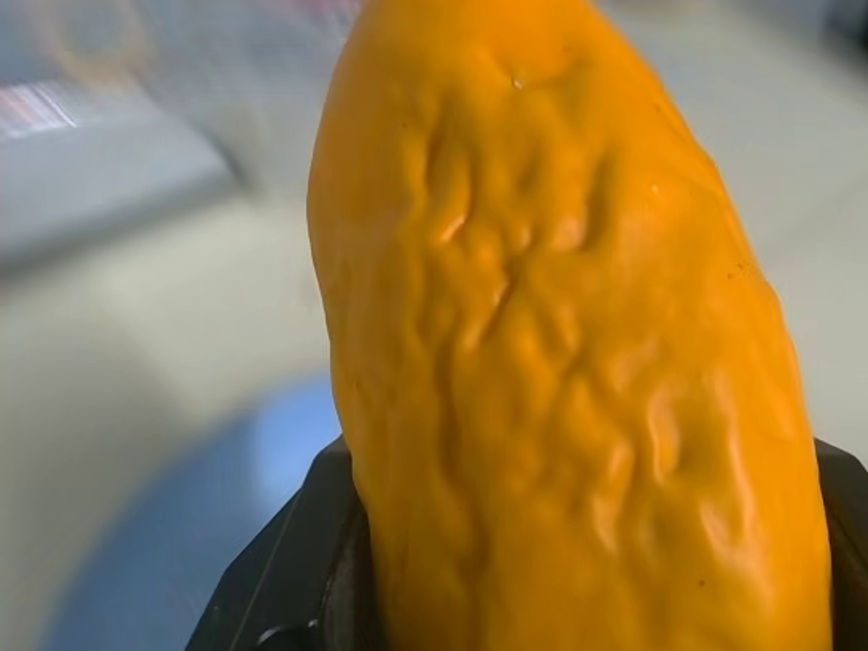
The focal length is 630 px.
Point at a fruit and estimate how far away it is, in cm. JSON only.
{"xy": [568, 390], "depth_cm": 5.6}
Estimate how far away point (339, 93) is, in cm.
7.0
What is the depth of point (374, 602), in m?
0.07
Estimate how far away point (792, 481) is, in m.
0.06
